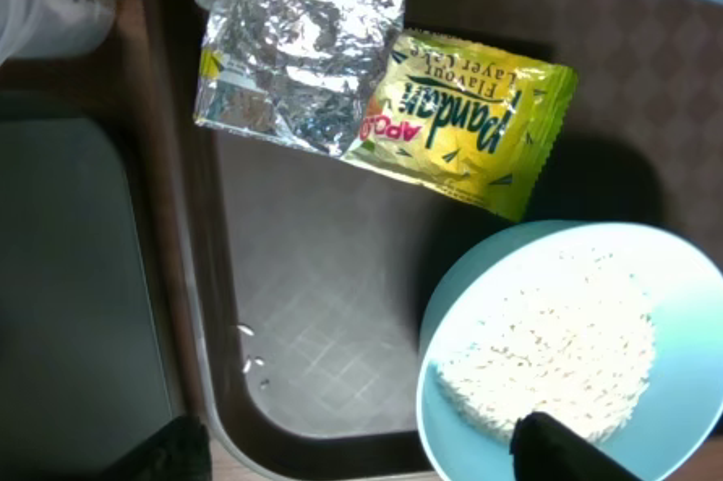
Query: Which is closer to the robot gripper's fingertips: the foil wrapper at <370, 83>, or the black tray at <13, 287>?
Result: the foil wrapper
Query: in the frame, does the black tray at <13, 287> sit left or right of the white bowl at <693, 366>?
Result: left
